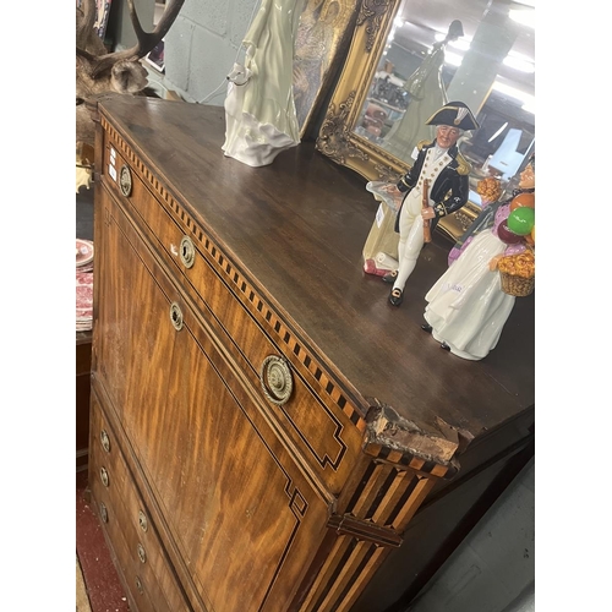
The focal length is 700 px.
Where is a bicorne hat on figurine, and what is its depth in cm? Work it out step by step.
Position in the image: (454, 116)
Edges: (427, 119), (475, 118)
Size in the image = √((475 - 427)² + (119 - 118)²) = 48 px
Actual size ≈ 5.0 cm
Depth = focal length × actual size / size in the image = 700 × 5.0 / 48 = 72.9 cm
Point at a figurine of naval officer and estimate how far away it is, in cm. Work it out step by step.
Position in the image: (438, 190)
Edges: (392, 302), (460, 102)
Size in the image = √((460 - 392)² + (302 - 102)²) = 211 px
Actual size ≈ 22.9 cm
Depth = focal length × actual size / size in the image = 700 × 22.9 / 211 = 76.0 cm
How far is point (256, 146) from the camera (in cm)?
101.5
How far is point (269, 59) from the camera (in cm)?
97.7
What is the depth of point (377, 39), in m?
1.034
